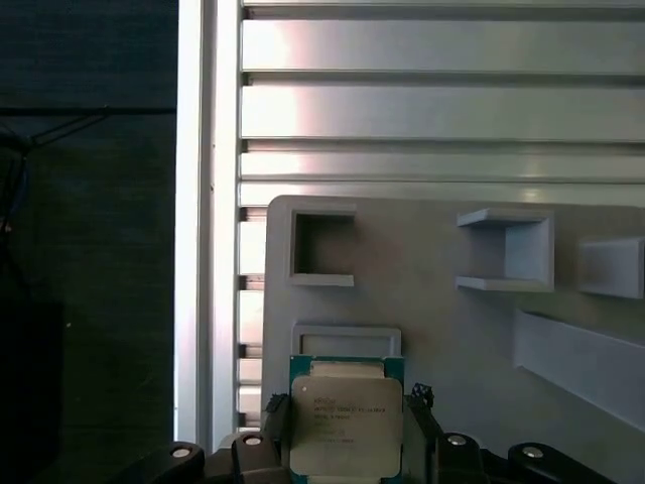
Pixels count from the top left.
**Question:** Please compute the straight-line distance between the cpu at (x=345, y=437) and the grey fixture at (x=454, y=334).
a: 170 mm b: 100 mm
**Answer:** b

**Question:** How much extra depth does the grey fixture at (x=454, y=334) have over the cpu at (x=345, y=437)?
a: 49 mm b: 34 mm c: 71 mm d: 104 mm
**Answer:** c

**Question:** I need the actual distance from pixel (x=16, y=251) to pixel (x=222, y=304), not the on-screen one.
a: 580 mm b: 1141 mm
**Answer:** b

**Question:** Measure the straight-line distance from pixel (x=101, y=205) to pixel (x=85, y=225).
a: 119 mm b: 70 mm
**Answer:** b

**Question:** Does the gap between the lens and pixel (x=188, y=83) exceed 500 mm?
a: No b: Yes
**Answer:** a

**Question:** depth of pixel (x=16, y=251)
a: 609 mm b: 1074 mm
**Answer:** b

